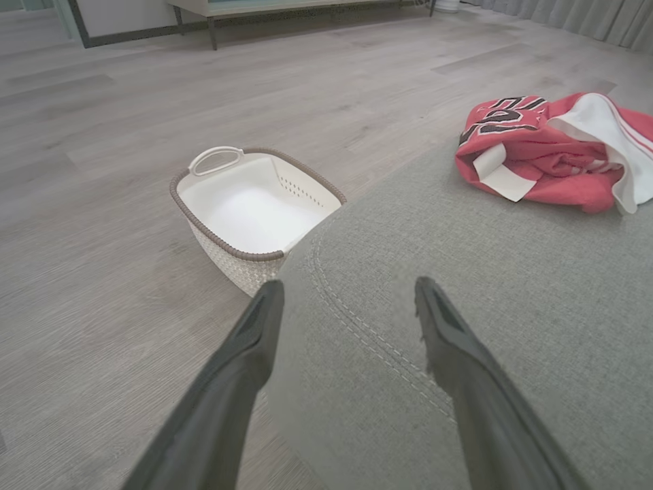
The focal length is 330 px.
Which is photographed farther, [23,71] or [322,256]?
[23,71]

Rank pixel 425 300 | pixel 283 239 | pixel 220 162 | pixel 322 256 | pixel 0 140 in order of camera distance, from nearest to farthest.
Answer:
pixel 425 300
pixel 322 256
pixel 283 239
pixel 220 162
pixel 0 140

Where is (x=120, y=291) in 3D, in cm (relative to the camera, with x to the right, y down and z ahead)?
(-38.5, 8.8, 63.8)

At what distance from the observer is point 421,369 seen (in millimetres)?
177

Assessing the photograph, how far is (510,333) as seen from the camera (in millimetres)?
178

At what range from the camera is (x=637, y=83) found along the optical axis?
1853mm

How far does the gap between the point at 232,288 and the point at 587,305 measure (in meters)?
0.573

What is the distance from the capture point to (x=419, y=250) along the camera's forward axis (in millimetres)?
224

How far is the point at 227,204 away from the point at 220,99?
2.532ft

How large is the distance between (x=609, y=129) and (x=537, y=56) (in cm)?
242.8

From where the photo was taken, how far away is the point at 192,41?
175.7 centimetres

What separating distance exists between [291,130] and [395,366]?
1.053m

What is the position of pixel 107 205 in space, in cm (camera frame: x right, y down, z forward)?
(-51.6, -9.3, 81.1)

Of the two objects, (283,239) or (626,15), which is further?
(626,15)

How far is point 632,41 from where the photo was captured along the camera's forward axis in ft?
8.447

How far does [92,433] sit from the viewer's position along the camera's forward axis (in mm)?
465

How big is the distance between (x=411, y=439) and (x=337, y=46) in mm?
2077

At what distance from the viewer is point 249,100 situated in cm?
127.8

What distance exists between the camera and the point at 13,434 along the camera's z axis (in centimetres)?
45.8

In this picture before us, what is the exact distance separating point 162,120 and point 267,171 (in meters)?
0.625

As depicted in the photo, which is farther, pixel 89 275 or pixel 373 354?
pixel 89 275

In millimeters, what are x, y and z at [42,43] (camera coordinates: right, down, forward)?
(-1393, -988, 1676)

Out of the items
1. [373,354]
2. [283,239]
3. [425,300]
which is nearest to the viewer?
[425,300]
